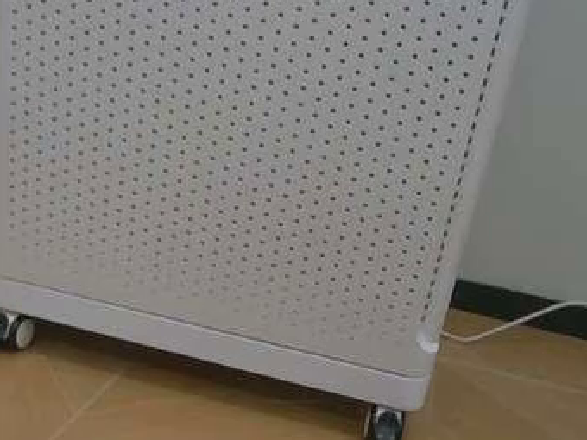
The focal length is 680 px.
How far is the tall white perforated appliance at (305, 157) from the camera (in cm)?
73.3
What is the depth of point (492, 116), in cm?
64.4
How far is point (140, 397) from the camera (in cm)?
80.3
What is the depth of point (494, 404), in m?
0.942
